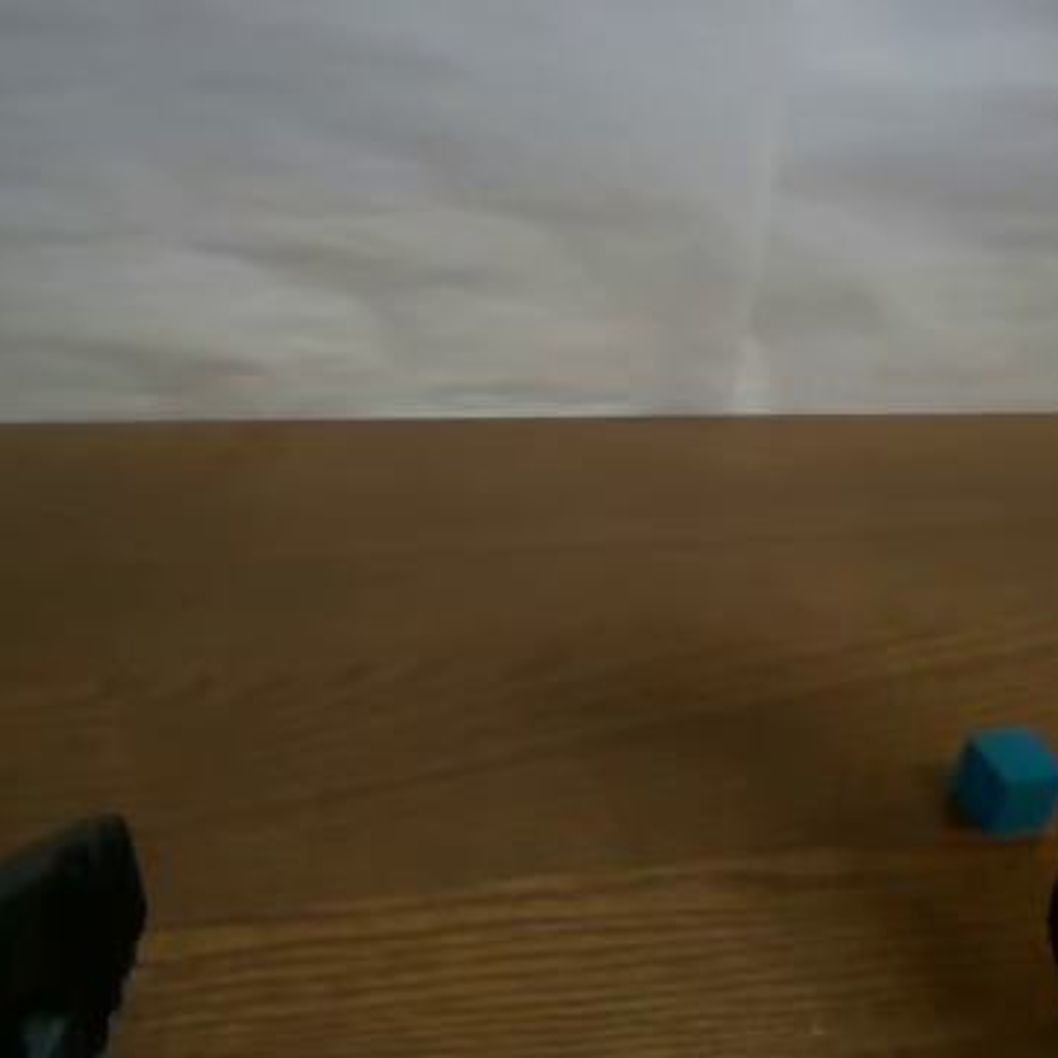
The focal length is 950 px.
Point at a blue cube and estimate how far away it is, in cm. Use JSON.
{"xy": [1003, 780], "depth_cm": 34.1}
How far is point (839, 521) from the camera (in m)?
0.55
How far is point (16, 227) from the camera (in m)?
0.52
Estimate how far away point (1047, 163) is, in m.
0.63
